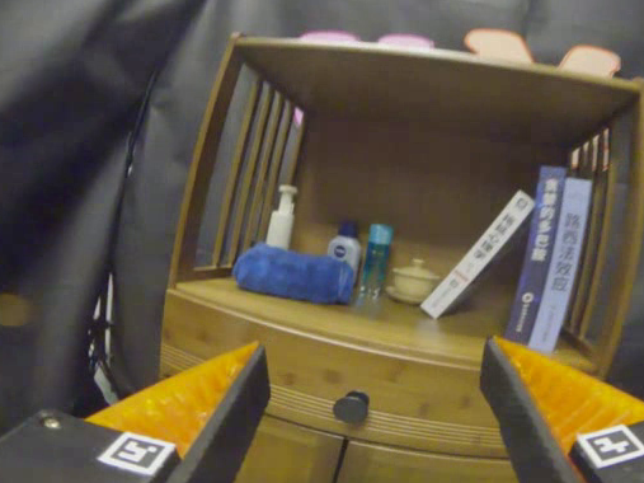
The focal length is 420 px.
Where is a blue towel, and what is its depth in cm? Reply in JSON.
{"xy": [281, 272], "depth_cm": 55.6}
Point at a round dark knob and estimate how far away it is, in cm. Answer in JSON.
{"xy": [353, 403], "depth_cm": 39.0}
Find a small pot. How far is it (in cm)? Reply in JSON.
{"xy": [415, 278], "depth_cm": 66.5}
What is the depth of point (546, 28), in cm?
83.9
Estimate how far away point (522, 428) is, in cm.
9.4
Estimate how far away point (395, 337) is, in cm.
47.3
